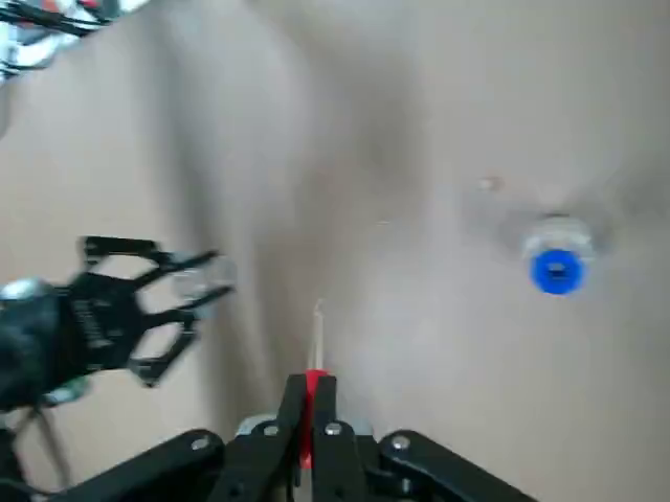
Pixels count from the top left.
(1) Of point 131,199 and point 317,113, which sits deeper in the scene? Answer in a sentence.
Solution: Of point 131,199 and point 317,113, the more remote from the camera is point 131,199.
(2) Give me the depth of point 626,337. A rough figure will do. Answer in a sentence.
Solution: Seen from the camera, point 626,337 lies at a depth of 15 inches.
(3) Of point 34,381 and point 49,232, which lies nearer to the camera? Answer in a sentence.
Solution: Of point 49,232 and point 34,381, the one nearer the lens is point 34,381.
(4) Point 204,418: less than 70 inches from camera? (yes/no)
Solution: Yes.
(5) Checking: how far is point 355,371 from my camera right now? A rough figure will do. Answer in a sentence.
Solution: From the viewpoint of this photo, point 355,371 is 22 inches away.
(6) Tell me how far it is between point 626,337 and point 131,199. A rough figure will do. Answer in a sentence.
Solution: The distance separating point 626,337 and point 131,199 is roughly 28 inches.
